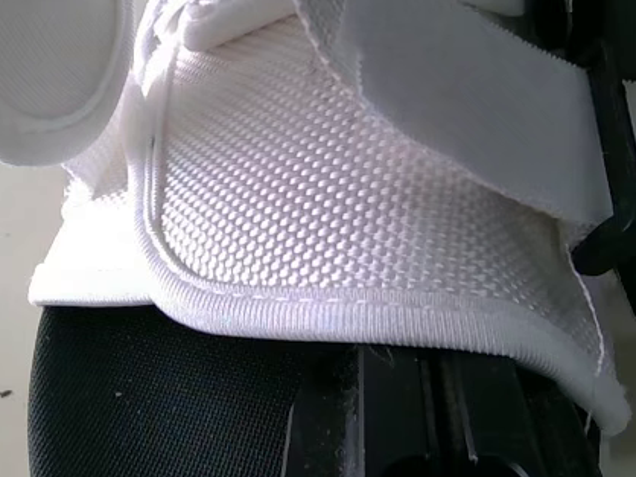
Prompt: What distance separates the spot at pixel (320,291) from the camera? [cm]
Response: around 7 cm

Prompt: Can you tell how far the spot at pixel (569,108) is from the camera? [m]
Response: around 0.08 m

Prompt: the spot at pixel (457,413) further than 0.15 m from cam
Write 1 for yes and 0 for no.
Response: 0

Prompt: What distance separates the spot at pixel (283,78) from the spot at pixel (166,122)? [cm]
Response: around 2 cm

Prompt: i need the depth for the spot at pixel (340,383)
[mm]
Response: around 65 mm

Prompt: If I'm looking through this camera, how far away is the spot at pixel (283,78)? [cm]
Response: around 9 cm

